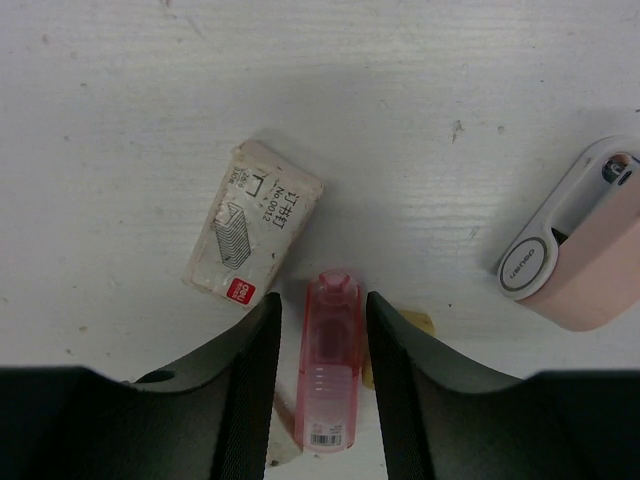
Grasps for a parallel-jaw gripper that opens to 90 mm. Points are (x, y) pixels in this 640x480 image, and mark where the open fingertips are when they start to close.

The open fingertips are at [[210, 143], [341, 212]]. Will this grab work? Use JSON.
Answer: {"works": true}

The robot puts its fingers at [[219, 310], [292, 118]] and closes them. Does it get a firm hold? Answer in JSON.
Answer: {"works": true}

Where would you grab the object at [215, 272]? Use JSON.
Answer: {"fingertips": [[186, 192], [320, 257]]}

